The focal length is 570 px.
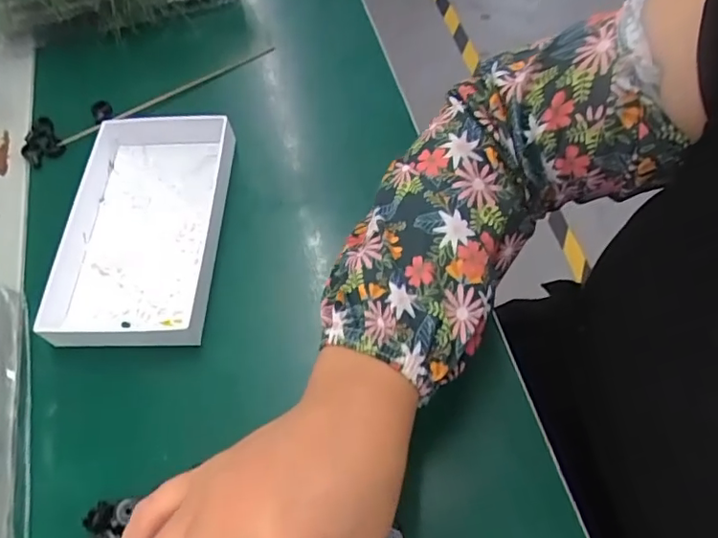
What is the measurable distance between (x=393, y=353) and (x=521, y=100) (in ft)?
0.50

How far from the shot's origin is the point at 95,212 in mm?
422

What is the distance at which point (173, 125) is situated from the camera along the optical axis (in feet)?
1.44

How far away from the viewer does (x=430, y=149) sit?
0.32 m

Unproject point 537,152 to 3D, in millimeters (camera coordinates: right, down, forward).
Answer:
(95, -62, 304)

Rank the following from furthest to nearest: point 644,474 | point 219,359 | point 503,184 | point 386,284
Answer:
point 644,474 → point 219,359 → point 503,184 → point 386,284

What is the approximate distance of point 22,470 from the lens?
33.3cm

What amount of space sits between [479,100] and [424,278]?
0.11m

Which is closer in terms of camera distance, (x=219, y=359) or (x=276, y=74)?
(x=219, y=359)

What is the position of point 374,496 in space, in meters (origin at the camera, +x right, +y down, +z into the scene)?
(0.006, 0.089, 0.223)

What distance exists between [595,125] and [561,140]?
0.02m

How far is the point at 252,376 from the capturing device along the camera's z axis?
1.178 feet

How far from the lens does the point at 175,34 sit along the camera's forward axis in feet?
1.71

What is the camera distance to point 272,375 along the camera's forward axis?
0.36 m

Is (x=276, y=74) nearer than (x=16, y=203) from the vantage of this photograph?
No

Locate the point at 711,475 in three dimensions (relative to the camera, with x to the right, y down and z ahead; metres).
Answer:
(0.241, 0.141, 0.391)

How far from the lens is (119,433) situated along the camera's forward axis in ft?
1.13

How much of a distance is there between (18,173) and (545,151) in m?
0.40

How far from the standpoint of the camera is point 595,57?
0.909ft

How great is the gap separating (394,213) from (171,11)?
0.35m

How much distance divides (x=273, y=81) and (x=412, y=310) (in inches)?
11.70

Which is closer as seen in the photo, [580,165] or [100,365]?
[580,165]

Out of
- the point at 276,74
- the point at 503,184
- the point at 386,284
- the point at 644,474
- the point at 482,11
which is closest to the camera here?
the point at 386,284
